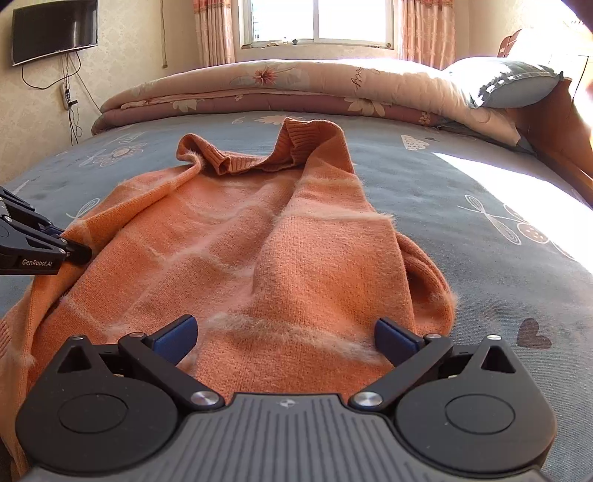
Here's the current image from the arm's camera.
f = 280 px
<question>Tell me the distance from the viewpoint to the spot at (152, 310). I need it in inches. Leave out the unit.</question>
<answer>6.9</answer>
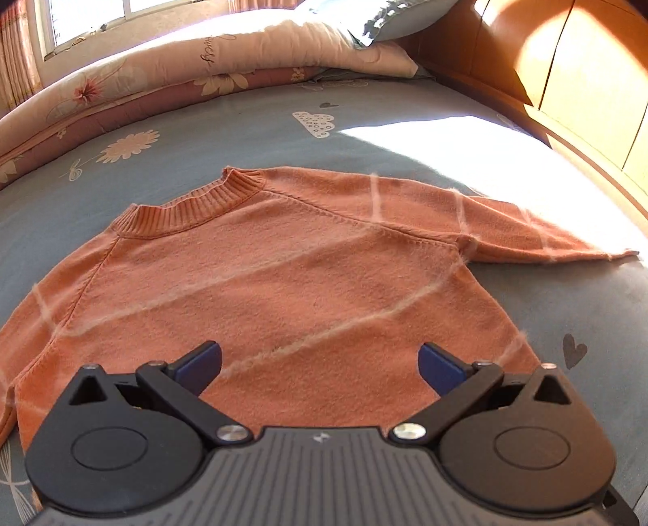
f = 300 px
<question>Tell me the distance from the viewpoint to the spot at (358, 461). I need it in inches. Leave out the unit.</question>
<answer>1.9</answer>
